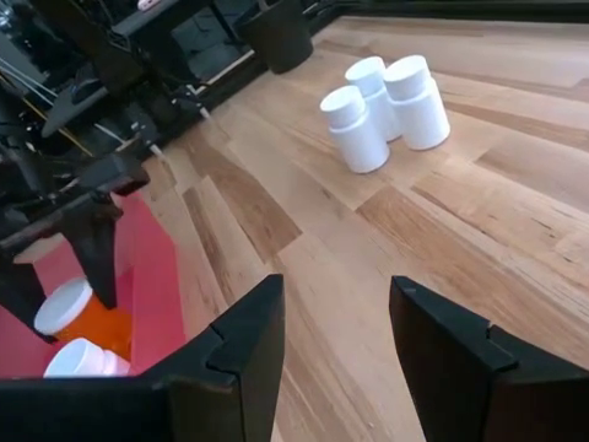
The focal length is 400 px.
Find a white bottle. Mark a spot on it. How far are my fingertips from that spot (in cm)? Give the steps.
Where the fingertips would meet: pixel (342, 287), depth: about 10.9 cm
White bottle: pixel (411, 85), depth: about 31.1 cm
Ahead = object depth - fingertip depth = 31.1 - 10.9 = 20.2 cm
Right of the fingertips: about 7.4 cm
Down from the fingertips: about -12.5 cm
Total distance = sqrt(ahead^2 + right^2 + down^2) = sqrt(20.2^2 + 7.4^2 + (-12.5)^2) = 24.9 cm
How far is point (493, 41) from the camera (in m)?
0.42
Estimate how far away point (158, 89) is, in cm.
67.4
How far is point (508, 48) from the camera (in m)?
0.40
